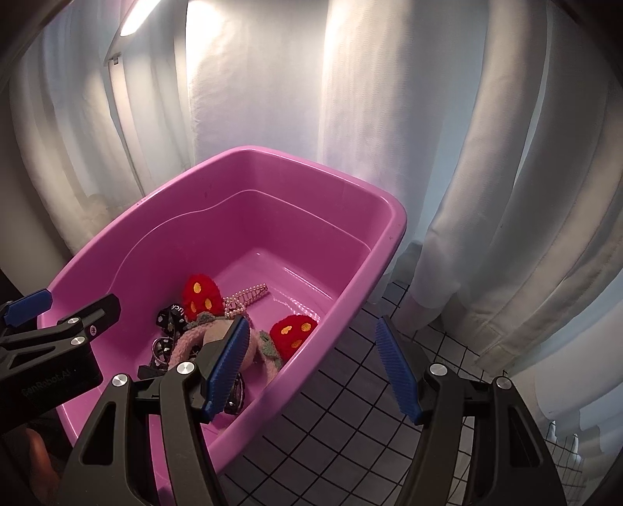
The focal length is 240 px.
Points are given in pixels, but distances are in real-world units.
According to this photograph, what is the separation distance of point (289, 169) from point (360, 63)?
0.511 ft

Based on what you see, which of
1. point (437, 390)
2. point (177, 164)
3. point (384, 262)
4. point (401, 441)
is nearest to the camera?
point (437, 390)

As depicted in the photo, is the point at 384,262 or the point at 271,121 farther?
the point at 271,121

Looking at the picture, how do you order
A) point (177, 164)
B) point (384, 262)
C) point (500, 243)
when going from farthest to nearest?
1. point (177, 164)
2. point (500, 243)
3. point (384, 262)

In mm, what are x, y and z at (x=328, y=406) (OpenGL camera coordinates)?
(19, -178, -259)

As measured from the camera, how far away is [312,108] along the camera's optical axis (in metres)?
0.271

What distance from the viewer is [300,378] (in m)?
0.116

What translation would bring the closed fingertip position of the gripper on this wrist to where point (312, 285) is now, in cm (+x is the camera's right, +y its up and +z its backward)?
(-0.3, 0.2, -24.4)

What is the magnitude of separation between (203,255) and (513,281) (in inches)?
16.15

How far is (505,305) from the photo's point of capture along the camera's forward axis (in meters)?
0.218

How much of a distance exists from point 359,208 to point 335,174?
4.5cm

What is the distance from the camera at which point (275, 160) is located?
279 mm

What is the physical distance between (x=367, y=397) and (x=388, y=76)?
34.4 cm

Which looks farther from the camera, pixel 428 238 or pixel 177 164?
pixel 177 164

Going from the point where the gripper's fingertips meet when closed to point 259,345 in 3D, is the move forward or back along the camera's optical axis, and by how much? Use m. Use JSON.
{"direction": "forward", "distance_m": 0.140}

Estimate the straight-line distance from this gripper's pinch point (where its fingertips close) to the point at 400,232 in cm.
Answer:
11.4

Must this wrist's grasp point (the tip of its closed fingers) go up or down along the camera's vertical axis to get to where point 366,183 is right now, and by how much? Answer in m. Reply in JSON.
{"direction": "up", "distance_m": 0.121}

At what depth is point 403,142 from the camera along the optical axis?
0.178 meters

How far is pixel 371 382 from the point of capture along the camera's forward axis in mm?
280

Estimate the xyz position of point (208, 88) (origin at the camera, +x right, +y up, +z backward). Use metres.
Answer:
(-0.136, 0.229, -0.227)

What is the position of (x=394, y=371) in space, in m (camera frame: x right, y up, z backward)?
(0.033, -0.043, -0.085)

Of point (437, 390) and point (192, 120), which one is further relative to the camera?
point (192, 120)

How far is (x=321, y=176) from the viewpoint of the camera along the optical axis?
25.5 centimetres

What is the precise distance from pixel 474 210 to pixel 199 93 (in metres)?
0.348

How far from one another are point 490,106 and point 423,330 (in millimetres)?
311

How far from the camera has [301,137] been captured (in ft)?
1.040

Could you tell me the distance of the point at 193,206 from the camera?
0.905 ft
